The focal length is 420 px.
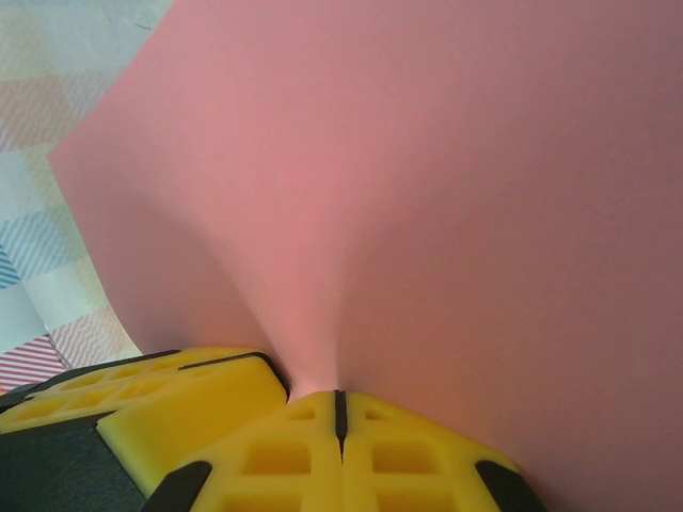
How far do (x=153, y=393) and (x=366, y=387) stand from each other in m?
0.048

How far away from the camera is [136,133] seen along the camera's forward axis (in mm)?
111

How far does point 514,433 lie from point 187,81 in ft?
0.286

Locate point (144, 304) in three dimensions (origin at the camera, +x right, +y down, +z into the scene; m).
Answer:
(-0.074, 0.018, 0.162)

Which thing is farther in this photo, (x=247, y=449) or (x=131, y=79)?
(x=131, y=79)

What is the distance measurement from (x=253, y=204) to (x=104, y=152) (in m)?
0.075

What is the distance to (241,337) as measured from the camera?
116 mm

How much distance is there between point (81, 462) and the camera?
0.082m

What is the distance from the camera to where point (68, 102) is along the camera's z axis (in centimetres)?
14.0

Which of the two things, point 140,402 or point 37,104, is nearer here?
point 140,402

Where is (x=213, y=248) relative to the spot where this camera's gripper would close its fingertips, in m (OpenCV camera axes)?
(-0.033, -0.037, 0.014)

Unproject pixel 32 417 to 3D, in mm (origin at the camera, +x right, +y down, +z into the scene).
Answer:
(-72, 38, 98)

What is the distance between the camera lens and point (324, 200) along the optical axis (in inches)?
2.78

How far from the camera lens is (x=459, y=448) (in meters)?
0.066

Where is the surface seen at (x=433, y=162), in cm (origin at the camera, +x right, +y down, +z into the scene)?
(1.2, -1.2, 5.3)

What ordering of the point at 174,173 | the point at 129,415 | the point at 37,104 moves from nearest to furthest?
the point at 129,415 → the point at 174,173 → the point at 37,104

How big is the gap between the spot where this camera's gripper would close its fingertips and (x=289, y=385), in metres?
0.021

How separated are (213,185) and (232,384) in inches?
1.84

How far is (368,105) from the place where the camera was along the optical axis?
0.184 ft

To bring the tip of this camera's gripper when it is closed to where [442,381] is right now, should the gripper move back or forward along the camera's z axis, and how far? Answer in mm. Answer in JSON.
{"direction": "back", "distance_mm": 24}

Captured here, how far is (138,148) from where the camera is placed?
0.113m

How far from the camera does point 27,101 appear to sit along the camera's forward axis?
6.87 inches

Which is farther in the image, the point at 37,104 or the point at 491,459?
the point at 37,104

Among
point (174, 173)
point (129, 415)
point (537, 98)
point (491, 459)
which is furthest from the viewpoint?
point (174, 173)

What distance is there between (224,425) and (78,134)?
11.1 cm

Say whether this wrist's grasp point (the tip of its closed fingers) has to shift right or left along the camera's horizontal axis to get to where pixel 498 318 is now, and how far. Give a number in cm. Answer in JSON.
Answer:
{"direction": "right", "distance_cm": 2.0}
